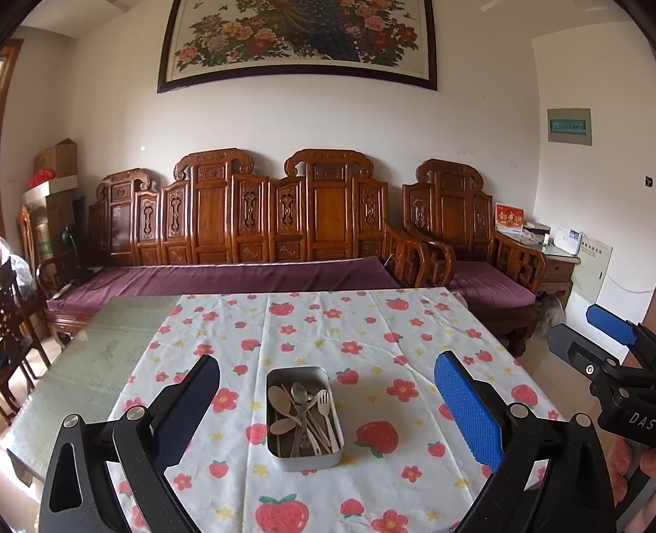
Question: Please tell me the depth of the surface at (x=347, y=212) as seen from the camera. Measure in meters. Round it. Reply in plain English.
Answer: The depth is 1.5m.

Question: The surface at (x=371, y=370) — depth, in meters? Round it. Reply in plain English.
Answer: 0.6m from the camera.

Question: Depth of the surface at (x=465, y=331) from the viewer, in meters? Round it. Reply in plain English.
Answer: Depth: 0.7m.

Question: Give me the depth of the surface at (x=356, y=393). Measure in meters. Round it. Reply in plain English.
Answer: That's 0.5m.

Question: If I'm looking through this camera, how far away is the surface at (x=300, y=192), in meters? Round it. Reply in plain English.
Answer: The camera is 1.5m from the surface at (x=300, y=192).

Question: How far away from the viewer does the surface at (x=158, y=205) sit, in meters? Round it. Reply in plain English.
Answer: Maybe 1.4m.

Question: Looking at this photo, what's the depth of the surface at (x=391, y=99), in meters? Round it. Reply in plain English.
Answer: Somewhere near 1.4m.

